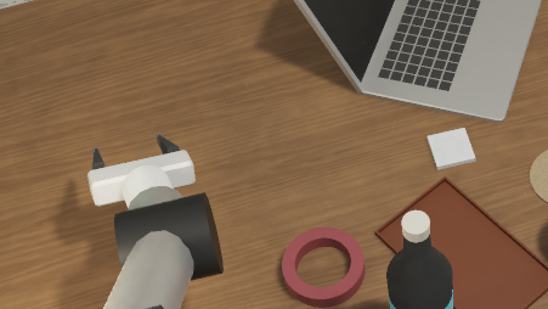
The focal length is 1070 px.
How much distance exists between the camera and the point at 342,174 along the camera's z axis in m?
1.538

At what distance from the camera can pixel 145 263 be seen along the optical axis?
117.2 centimetres

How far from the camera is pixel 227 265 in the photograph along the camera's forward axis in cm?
147.9

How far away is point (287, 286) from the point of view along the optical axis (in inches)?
56.68

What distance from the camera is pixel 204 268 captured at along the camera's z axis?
1241 mm

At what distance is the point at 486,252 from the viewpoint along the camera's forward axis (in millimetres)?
1427

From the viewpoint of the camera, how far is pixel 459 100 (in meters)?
1.569

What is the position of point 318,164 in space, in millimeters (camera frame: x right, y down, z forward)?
(66, 15, 1554)

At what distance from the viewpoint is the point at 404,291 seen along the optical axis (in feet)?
3.919
